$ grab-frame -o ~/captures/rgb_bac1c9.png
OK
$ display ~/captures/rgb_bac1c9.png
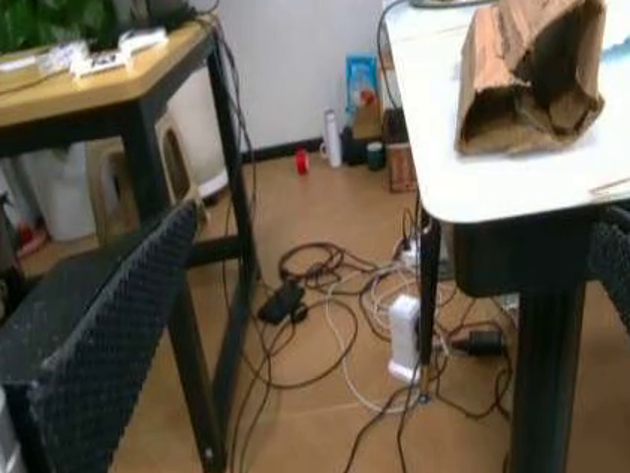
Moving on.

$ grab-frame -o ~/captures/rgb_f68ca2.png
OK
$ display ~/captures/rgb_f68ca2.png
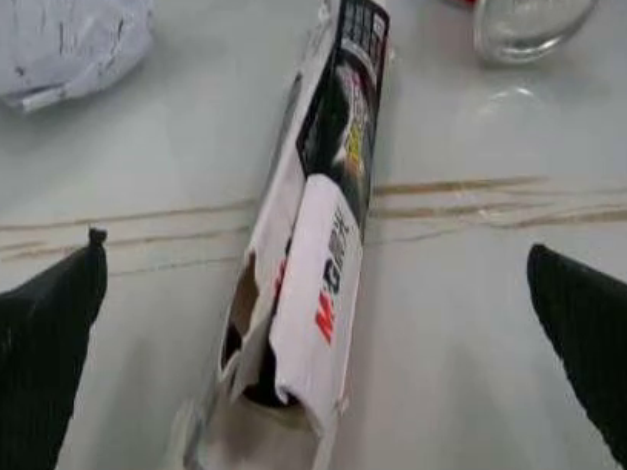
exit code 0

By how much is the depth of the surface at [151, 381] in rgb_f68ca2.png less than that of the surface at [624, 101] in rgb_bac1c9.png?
19.1 centimetres
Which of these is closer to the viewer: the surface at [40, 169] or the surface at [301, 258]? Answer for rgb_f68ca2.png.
The surface at [301, 258]
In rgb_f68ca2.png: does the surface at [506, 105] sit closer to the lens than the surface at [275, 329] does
No
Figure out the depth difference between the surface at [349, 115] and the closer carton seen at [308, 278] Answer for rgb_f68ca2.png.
Approx. 4.1 centimetres
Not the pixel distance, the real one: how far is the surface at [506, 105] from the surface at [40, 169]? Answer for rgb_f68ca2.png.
Approx. 18.1 centimetres
